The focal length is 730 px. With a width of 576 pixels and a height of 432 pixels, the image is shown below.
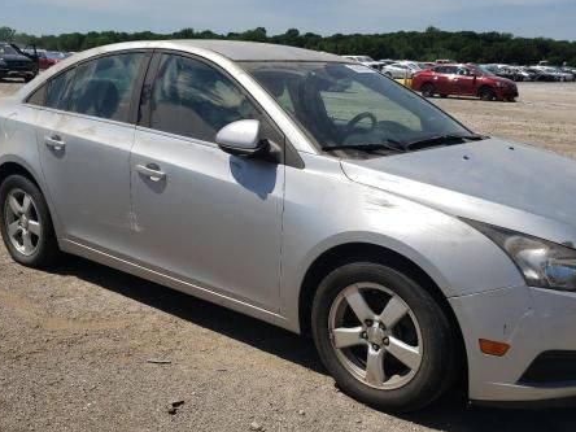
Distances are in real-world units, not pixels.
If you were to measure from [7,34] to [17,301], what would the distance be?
2572 inches

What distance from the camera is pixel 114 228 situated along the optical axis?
14.8 feet

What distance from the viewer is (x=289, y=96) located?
395 centimetres

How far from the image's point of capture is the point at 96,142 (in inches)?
179

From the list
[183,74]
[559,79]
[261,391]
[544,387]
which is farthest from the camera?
[559,79]

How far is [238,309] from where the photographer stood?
3.94m

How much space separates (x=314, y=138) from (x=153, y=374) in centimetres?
147

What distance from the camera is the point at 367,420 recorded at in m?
3.33

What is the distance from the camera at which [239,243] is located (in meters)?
3.80

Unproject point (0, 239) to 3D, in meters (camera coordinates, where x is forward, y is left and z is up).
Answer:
(6.22, 2.40, -0.20)

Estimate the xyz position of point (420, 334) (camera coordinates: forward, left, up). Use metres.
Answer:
(3.16, -0.58, -0.51)

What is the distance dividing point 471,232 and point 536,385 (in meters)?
0.69

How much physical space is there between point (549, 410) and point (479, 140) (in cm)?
164

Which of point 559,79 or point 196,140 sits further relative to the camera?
point 559,79

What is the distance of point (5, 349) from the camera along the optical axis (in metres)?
4.05

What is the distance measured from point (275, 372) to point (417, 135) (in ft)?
5.01

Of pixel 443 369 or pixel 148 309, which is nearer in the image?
pixel 443 369

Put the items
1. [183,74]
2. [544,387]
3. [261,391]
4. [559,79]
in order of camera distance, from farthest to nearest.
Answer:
[559,79], [183,74], [261,391], [544,387]

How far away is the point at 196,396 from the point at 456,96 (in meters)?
30.7

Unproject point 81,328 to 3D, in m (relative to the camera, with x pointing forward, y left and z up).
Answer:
(4.37, 1.22, -0.67)

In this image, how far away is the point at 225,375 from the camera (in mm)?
3786

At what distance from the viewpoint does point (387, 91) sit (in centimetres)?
464
